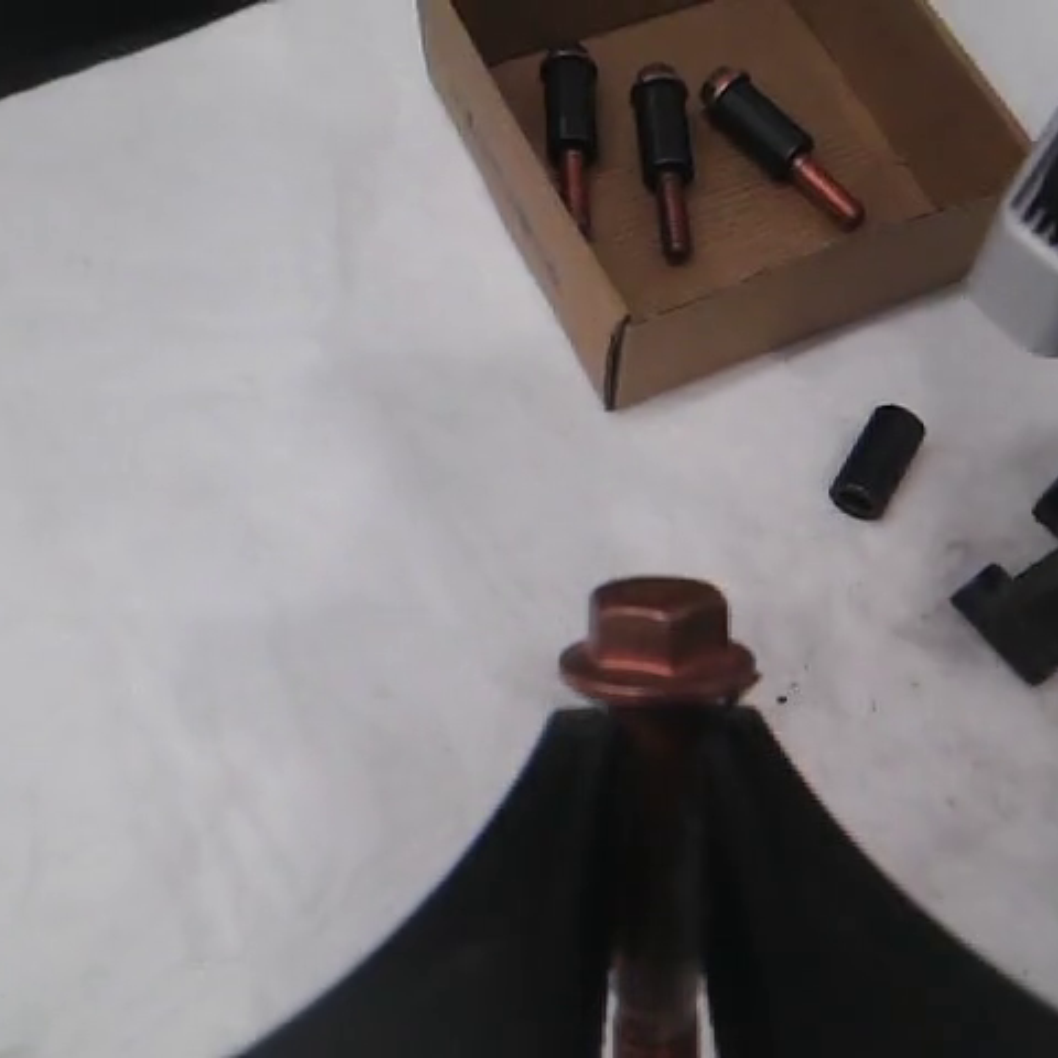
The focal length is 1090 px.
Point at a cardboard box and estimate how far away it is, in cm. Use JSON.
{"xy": [904, 120], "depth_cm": 38.7}
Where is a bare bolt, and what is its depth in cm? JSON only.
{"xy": [660, 649], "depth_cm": 10.7}
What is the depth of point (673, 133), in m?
0.377
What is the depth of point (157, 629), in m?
0.300
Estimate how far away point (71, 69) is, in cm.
37.9
